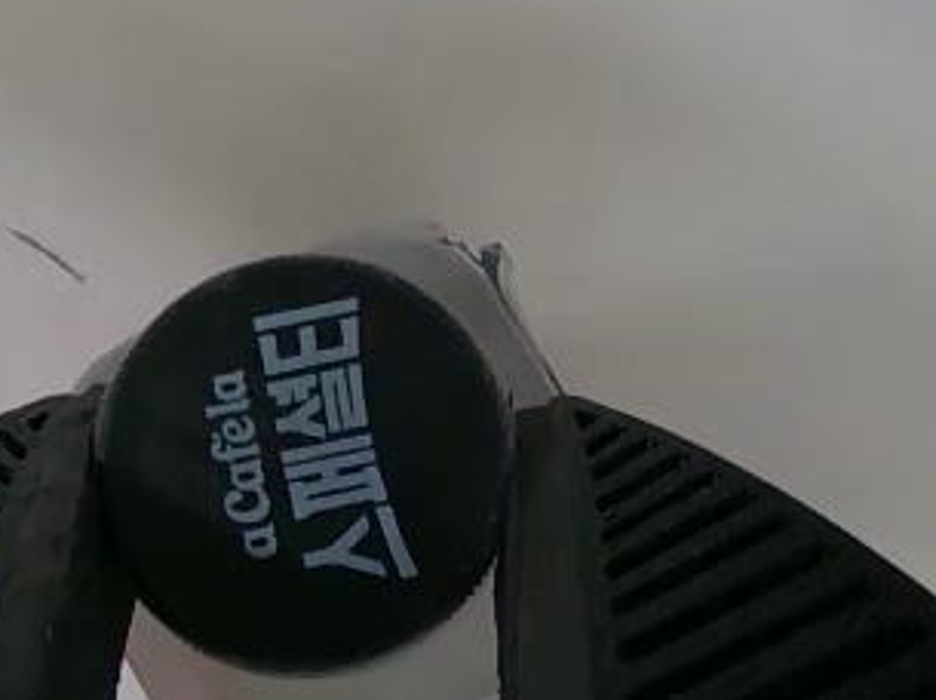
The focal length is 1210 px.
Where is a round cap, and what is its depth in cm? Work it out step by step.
Pixel: (308, 419)
Edges: (305, 259), (305, 670)
Size in the image = 670 - 259 = 411 px
Real size ~ 3.7 cm
Depth = focal length * real size / size in the image = 1210 * 3.7 / 411 = 10.9 cm
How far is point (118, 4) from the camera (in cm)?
32.0
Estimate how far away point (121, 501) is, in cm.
11.0
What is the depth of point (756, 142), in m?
0.310
